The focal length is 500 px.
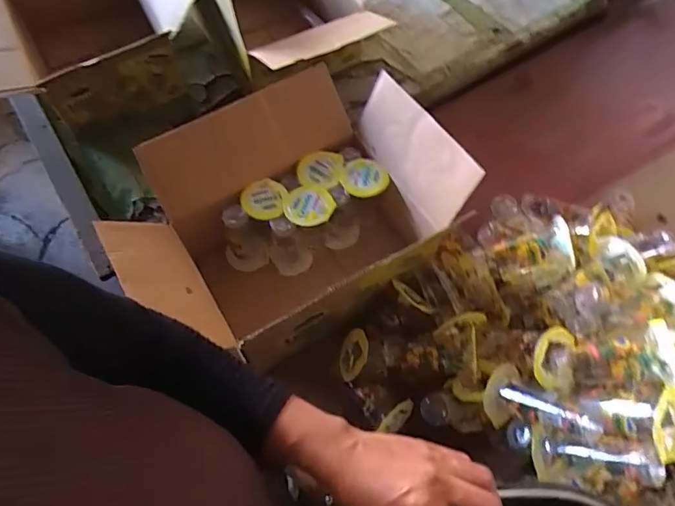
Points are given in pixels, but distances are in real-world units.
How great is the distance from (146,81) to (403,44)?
1.788 ft

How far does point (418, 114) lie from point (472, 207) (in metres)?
0.30

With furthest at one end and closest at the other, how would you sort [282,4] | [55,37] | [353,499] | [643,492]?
[55,37] > [282,4] > [643,492] > [353,499]

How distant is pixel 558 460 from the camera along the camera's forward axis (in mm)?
631

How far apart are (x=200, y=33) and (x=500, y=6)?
665mm

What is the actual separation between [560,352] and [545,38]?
74.0 centimetres

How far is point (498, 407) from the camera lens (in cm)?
64.6

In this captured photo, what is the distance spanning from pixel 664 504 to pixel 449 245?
1.360ft

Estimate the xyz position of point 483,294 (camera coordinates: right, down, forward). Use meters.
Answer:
(0.226, 0.065, 0.786)

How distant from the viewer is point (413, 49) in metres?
1.10

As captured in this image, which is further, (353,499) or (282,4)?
(282,4)

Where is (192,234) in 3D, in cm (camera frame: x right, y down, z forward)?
(-25.2, -3.2, 86.5)

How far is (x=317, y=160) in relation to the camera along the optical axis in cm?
80.8

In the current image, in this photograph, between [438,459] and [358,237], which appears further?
[358,237]

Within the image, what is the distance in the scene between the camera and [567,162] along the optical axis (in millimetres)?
963

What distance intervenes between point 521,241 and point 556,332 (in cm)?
13.5

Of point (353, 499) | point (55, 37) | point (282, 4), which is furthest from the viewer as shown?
point (55, 37)

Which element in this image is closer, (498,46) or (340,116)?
(340,116)

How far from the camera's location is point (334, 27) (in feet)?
2.79

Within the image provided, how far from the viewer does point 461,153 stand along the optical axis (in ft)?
2.27

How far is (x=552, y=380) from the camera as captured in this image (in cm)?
62.3

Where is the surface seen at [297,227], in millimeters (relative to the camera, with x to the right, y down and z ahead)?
(-62, -39, 756)

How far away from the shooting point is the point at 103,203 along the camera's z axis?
871 mm
